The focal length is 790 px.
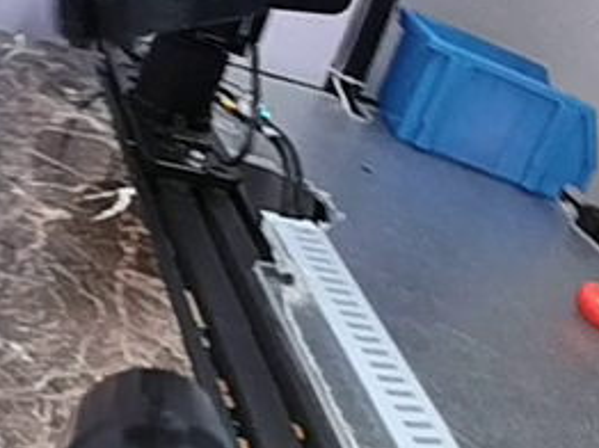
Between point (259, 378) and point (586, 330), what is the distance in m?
0.311

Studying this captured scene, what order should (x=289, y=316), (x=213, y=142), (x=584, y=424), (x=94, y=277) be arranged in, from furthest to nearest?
(x=213, y=142)
(x=584, y=424)
(x=289, y=316)
(x=94, y=277)

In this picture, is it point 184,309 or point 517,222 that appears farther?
point 517,222

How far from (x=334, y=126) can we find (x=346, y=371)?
0.405m

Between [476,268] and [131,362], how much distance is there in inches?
12.78

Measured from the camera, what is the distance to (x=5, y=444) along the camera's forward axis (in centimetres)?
25.4

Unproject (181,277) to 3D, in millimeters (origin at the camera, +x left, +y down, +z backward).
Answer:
(61, 28, -403)

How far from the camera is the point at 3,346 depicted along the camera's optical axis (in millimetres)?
298

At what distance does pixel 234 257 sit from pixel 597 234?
490mm

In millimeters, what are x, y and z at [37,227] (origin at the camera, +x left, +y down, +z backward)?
(134, 2, -389)

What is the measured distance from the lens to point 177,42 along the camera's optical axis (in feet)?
1.759

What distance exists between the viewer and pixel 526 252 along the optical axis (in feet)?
2.166

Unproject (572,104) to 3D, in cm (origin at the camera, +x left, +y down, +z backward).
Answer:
(-29.2, -12.0, -79.5)

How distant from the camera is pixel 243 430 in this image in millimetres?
325

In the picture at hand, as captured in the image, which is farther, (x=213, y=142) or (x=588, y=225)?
(x=588, y=225)

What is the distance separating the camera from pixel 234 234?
47.2cm

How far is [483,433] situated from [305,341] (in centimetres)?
10.4

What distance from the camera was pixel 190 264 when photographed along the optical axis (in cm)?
42.3

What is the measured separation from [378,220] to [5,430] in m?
0.367

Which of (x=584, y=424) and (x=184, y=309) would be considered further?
(x=584, y=424)

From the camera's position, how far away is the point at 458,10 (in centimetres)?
107.4

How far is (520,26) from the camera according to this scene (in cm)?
113.3

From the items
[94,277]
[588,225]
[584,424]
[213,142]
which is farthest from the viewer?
[588,225]
